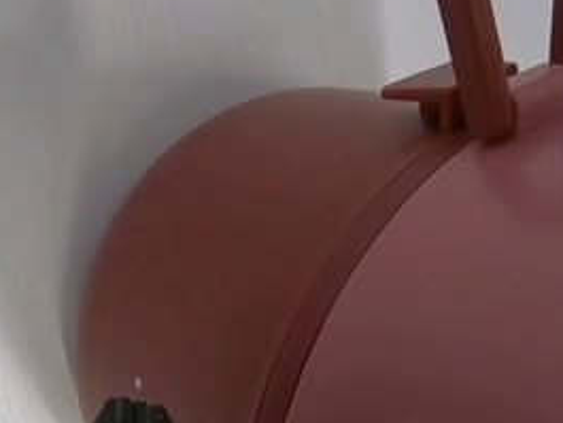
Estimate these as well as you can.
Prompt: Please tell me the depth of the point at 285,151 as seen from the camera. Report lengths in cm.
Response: 19.8 centimetres

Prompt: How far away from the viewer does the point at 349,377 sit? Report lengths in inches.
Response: 5.7 inches

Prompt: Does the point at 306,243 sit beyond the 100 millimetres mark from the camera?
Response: Yes

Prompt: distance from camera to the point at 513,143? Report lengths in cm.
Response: 16.6 centimetres

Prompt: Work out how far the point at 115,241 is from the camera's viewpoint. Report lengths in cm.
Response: 21.8 centimetres

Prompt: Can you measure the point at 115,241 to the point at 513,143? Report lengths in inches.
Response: 4.0 inches

